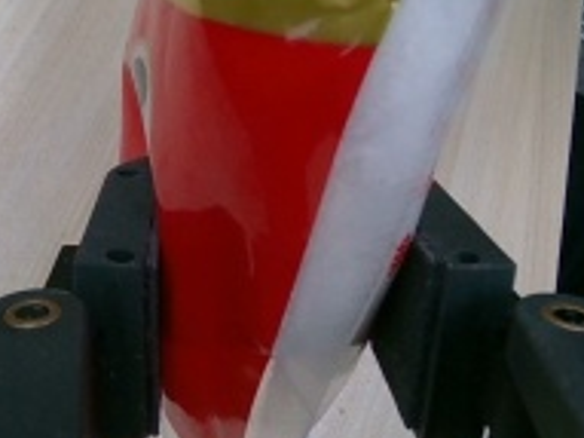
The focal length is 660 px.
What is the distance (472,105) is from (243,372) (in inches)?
7.84

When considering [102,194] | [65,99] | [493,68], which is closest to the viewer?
[102,194]

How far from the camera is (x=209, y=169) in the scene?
0.249 ft

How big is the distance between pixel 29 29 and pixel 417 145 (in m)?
0.179

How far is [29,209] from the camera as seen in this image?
7.25 inches

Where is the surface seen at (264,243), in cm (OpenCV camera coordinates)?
(-0.3, 0.3, 7.7)

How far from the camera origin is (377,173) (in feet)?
0.239

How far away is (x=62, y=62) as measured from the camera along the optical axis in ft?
0.685

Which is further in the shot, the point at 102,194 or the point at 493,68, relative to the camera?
the point at 493,68

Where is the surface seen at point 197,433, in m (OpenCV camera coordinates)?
(-0.013, 0.030, 0.091)

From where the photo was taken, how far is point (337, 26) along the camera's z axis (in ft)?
0.215

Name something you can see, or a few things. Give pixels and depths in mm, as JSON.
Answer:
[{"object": "pouch", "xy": [261, 154], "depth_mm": 73}]

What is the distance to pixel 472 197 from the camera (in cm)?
23.9

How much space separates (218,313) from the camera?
83 millimetres

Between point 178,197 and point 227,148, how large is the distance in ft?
0.036

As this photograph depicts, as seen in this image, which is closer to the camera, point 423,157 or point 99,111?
point 423,157

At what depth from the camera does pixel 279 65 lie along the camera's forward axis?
68mm
